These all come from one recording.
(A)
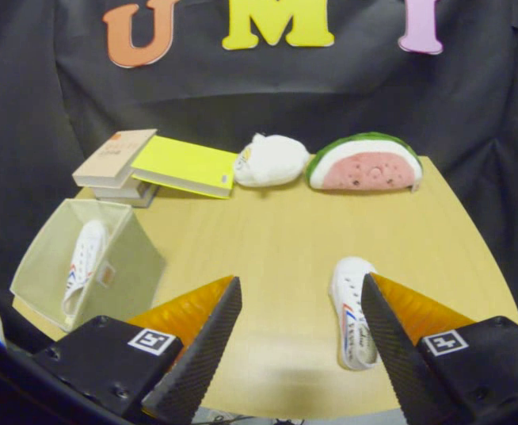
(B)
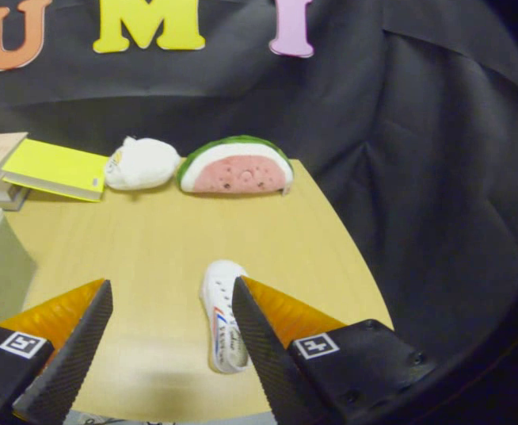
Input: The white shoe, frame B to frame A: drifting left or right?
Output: right
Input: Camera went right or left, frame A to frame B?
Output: right
